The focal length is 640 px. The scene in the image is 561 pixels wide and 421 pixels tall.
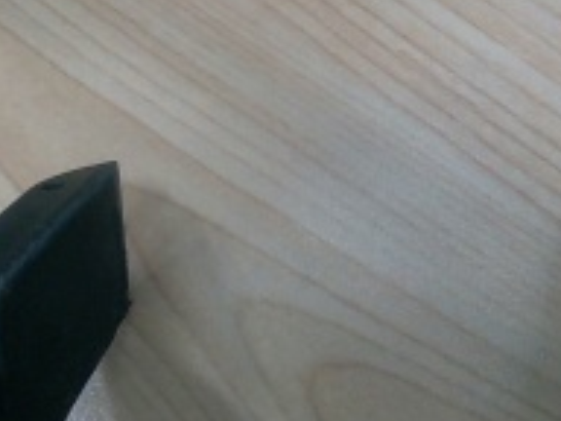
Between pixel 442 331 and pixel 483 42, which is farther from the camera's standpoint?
pixel 483 42

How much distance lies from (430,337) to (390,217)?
0.02 meters

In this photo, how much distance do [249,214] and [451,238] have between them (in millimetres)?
34

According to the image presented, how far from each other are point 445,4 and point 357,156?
0.132 ft

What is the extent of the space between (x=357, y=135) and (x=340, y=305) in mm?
31

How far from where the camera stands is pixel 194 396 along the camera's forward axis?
0.10 m

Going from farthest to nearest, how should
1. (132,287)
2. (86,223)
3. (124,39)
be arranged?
(124,39), (132,287), (86,223)

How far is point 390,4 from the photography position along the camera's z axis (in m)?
0.13

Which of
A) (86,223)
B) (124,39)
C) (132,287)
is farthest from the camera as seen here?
(124,39)

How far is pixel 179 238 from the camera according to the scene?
10.8 centimetres

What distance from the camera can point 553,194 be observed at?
0.351 ft

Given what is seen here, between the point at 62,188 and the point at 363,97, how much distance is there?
5.8 centimetres

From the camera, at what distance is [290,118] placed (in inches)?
4.57

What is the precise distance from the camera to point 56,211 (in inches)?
2.95

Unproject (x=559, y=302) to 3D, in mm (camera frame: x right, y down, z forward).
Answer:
(44, 15, 100)

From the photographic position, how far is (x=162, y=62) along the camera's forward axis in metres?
0.12

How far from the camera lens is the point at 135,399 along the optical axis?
0.320 feet

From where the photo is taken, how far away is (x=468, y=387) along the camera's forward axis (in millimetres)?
95

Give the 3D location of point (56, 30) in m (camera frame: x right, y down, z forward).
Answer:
(-0.045, -0.036, 0.128)

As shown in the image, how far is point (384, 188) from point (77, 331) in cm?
5.6

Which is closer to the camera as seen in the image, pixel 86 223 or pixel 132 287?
pixel 86 223

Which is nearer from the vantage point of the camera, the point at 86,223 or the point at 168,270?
the point at 86,223

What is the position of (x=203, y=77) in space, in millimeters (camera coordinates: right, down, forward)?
(-15, -25, 121)
